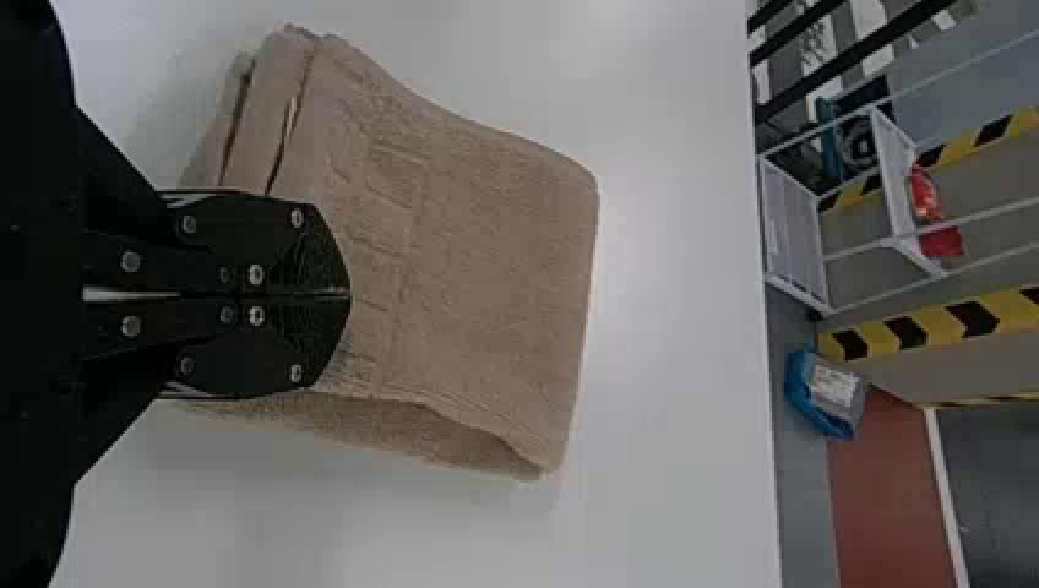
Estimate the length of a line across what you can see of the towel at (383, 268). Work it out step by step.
True span ≈ 17.0 cm
Endpoints: (346, 441), (420, 99)
Span in the image = √((420 - 346)² + (441 - 99)²) = 350 px
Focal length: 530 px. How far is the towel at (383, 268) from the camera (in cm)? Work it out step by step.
Distance = focal length · true span / span in the image = 530 · 17.0 / 350 = 25.7 cm
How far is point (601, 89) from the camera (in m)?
0.428
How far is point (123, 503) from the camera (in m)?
0.192
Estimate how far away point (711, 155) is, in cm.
48.7
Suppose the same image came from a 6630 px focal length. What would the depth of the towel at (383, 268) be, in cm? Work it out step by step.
Distance = focal length · true span / span in the image = 6630 · 17.0 / 350 = 322.0 cm
